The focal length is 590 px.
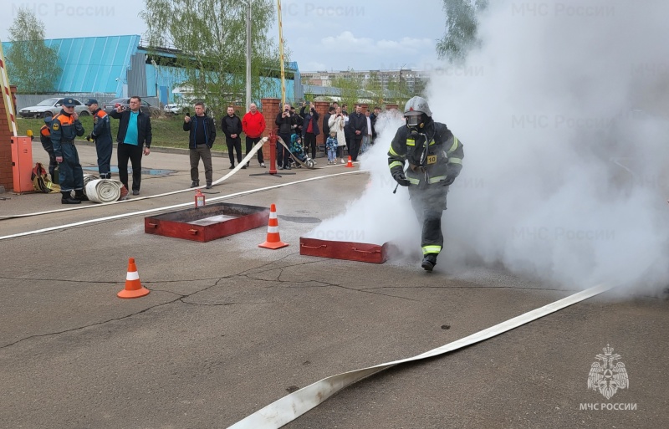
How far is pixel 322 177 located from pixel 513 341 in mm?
12145

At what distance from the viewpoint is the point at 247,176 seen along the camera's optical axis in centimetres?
1670

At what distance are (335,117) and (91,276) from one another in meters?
14.6

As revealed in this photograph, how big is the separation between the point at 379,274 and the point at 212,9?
33.0m

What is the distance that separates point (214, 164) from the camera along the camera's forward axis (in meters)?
20.0

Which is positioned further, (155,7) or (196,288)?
(155,7)

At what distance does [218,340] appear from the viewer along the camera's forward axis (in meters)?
4.67

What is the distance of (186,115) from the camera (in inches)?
516

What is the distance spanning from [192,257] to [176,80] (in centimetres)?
3286

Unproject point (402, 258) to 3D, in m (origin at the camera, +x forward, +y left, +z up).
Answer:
(7.32, -0.85, -0.55)

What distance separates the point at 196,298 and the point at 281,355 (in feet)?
5.53

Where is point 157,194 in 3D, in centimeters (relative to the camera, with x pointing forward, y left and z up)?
(1270, 381, 43)

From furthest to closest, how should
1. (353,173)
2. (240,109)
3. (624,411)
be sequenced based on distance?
1. (240,109)
2. (353,173)
3. (624,411)

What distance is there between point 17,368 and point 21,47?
58.3 metres

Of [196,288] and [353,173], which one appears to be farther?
[353,173]

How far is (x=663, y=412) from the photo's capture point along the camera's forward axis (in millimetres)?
3539

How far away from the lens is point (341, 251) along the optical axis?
23.9 feet

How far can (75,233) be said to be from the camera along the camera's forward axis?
8750mm

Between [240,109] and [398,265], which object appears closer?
[398,265]

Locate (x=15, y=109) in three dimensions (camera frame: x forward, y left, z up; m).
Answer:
(13.49, 7.29, 2.41)

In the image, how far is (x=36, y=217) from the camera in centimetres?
999

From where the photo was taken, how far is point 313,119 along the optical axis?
20734mm

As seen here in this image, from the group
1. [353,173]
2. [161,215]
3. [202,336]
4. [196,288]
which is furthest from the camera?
[353,173]
